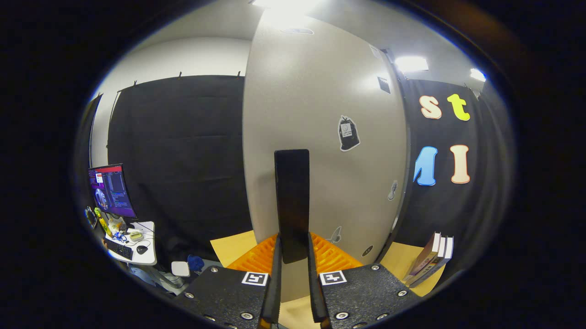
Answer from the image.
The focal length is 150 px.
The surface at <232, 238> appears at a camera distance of 53 cm.
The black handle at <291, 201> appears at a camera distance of 13 cm.
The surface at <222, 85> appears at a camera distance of 66 cm.
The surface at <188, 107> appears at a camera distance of 59 cm.
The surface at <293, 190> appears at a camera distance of 13 cm.
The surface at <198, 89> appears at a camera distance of 59 cm.
